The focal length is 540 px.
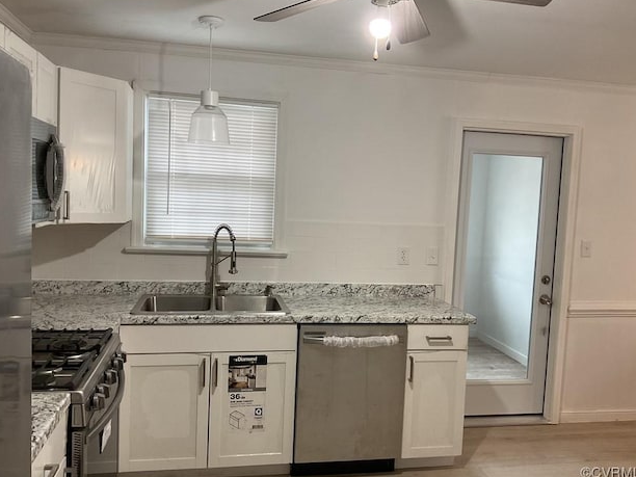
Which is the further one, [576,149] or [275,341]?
[576,149]

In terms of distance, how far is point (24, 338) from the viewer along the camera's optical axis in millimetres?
996

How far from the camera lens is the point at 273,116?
3233mm

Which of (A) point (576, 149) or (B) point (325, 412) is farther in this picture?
(A) point (576, 149)

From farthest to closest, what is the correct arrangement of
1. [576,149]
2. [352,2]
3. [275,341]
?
1. [576,149]
2. [275,341]
3. [352,2]

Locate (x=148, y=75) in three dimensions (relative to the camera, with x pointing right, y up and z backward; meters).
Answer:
(-0.96, 0.92, -3.07)

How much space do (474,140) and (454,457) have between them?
193 cm

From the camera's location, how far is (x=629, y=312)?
367 cm

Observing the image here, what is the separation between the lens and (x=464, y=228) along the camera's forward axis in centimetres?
353

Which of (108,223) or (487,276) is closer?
(108,223)

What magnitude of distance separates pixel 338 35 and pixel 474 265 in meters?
1.75

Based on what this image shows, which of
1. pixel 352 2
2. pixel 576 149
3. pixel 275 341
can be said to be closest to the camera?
pixel 352 2

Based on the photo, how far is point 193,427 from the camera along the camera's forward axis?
2.70 metres

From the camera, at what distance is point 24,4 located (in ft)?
8.12

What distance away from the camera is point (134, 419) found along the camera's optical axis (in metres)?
2.65

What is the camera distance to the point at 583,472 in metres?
3.03

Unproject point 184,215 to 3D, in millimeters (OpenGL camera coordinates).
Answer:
(-785, 134, -3188)

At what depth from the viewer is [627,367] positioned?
146 inches

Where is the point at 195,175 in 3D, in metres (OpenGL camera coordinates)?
(-0.72, 0.37, -3.18)

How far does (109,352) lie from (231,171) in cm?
135

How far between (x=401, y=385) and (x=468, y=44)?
180cm

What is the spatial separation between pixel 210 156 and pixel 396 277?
1363mm

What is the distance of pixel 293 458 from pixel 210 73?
2.17 meters
